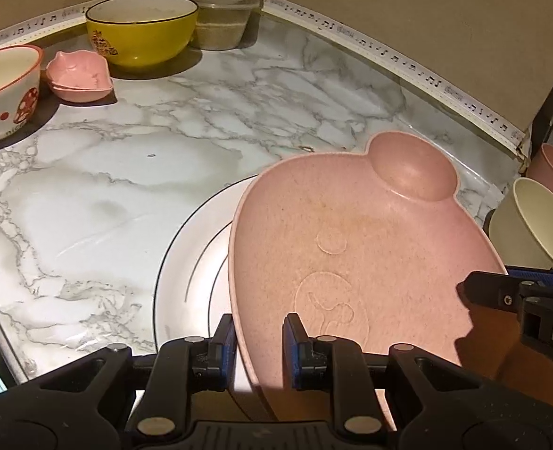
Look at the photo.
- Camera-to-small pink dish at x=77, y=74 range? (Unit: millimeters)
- 310 millimetres
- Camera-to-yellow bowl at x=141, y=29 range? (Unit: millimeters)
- 294 millimetres
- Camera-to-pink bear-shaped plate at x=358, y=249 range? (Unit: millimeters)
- 213 millimetres
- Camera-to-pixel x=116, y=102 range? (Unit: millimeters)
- 318 millimetres
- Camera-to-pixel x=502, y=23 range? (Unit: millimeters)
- 266 millimetres
